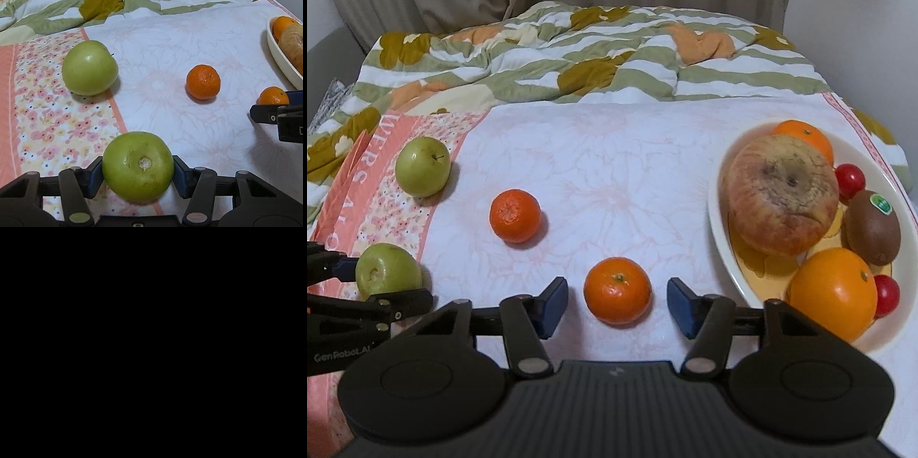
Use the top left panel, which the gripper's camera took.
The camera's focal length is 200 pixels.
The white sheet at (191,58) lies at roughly 23.4 centimeters from the camera.
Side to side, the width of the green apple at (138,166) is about 4.8 centimeters.
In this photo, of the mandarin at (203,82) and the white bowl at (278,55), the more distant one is the white bowl.
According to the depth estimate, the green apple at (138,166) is 12.2 centimeters from the camera.
